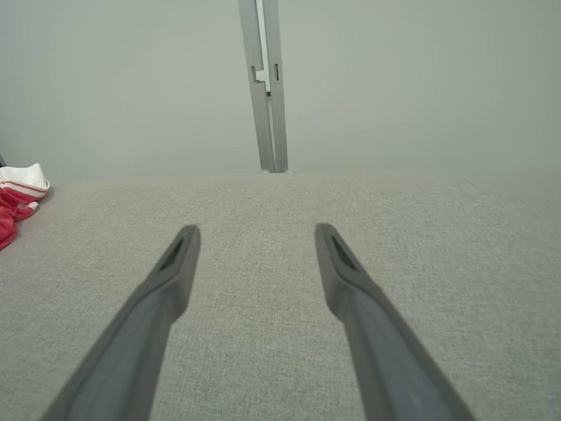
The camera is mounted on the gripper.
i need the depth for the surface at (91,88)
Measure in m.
Maybe 0.739 m.
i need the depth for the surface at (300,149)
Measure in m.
Maybe 0.752 m.
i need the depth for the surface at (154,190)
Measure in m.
Maybe 0.451 m.
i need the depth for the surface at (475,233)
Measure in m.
Maybe 0.311 m.
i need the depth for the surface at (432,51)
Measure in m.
Maybe 0.600 m.
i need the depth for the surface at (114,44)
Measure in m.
Maybe 0.668 m.
